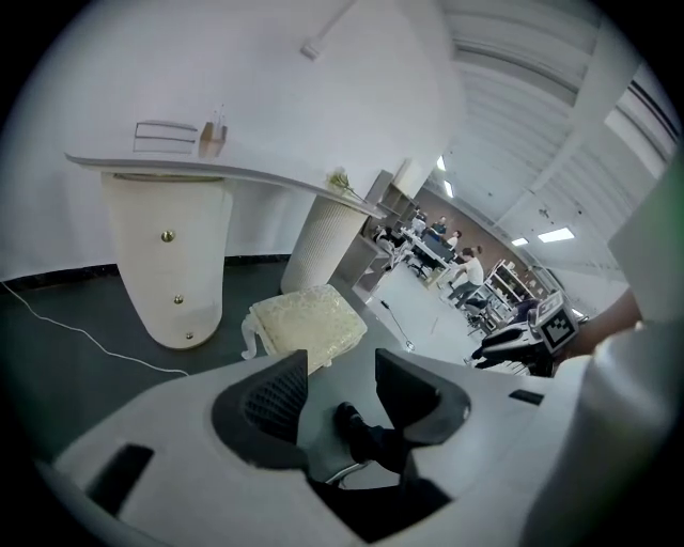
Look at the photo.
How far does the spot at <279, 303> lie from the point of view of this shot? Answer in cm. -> about 47.6 centimetres
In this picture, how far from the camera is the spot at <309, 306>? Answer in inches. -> about 20.9 inches
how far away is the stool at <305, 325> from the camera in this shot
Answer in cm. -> about 46.6 centimetres
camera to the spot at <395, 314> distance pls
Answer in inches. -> about 89.1 inches
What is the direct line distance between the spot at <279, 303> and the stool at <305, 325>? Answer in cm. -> about 10.4 centimetres
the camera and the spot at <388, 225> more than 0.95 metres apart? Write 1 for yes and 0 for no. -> 1
